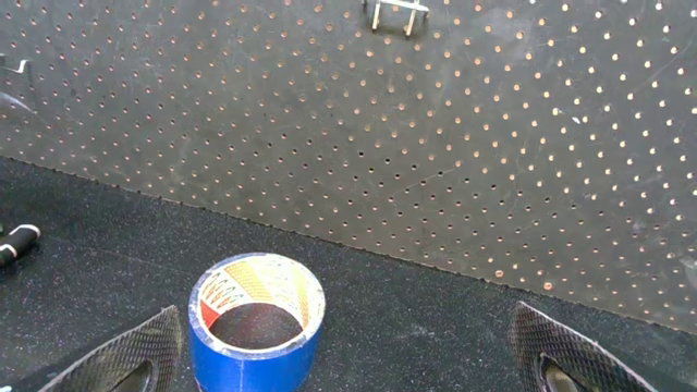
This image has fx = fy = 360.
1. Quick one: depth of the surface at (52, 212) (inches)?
Approximately 13.5 inches.
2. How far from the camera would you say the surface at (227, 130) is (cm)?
Approximately 35.1 centimetres.
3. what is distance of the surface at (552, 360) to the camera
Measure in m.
Approximately 0.079 metres.
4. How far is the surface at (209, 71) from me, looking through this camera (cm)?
Approximately 33.0 centimetres.
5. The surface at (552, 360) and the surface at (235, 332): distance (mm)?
Approximately 237 millimetres.
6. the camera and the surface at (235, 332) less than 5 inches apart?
No.
